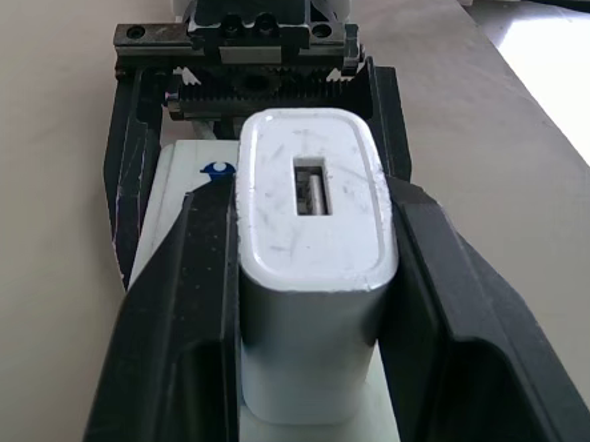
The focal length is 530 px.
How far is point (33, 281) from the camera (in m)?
0.16
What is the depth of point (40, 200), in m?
0.18
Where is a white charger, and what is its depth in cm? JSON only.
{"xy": [317, 242], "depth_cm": 7.2}
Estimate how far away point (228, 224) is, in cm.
7.6
